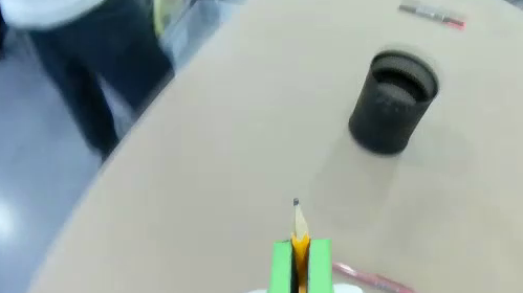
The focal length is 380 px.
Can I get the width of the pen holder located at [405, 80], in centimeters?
Close to 7 centimeters.

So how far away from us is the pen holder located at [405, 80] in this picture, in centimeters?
The depth is 44 centimeters.

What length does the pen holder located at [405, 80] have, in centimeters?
around 12 centimeters

